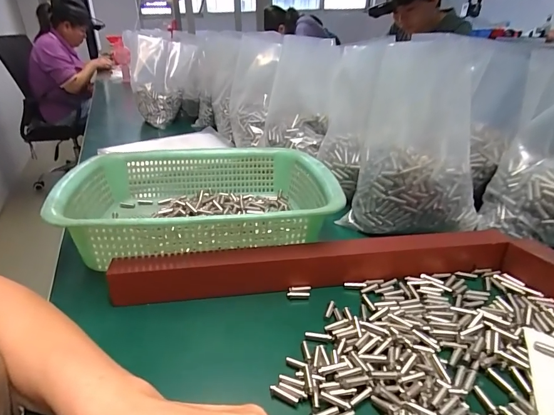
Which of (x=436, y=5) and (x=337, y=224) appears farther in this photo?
(x=436, y=5)

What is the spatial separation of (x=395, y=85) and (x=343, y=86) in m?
0.077

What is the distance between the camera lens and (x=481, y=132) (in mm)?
493

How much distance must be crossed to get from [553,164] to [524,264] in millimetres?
122

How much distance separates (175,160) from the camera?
19.46 inches

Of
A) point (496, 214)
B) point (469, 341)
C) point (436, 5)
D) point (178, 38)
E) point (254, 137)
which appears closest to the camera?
point (469, 341)

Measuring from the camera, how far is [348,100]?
21.06 inches

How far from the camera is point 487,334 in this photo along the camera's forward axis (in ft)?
0.971

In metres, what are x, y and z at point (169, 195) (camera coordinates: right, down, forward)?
(-0.159, -0.018, 0.509)

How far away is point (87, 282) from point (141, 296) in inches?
2.80

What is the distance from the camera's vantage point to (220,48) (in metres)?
0.866

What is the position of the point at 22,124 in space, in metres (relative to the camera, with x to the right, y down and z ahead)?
(-1.454, -0.476, 1.931)

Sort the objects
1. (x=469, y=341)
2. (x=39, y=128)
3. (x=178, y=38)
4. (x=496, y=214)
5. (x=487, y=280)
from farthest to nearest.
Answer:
(x=39, y=128), (x=178, y=38), (x=496, y=214), (x=487, y=280), (x=469, y=341)

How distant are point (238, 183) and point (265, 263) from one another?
0.215 meters

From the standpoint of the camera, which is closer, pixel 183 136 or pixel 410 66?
pixel 410 66

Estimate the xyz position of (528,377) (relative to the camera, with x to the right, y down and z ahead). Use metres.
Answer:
(0.178, 0.122, 0.263)

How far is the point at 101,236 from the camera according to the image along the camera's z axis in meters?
0.314

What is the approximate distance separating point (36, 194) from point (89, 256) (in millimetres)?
2453

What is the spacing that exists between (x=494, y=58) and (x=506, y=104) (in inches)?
2.79

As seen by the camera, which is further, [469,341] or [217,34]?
[217,34]

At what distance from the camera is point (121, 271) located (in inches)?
12.04

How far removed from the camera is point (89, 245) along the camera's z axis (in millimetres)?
321

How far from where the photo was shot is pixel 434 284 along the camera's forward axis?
0.359 meters
